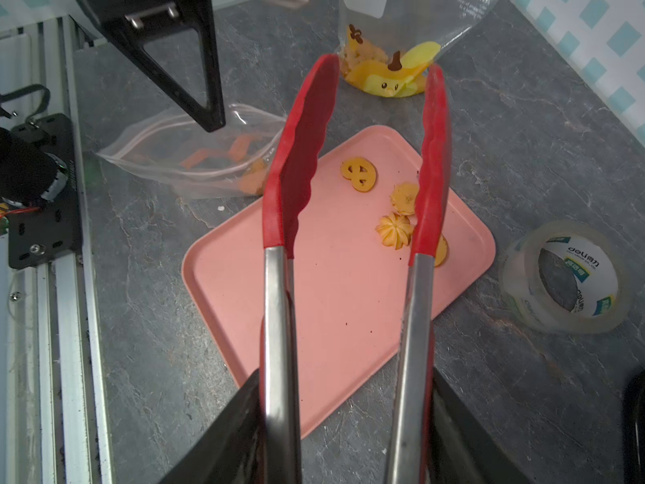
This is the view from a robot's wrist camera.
Quick one: is the tape roll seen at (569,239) leftward of the tool tip?
=> No.
How far is the pink tray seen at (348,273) from my fingertips in centimetres? No need to be exact.
=> 21
please estimate depth for the tape roll
[centimetres] No need to be exact.
=> 28
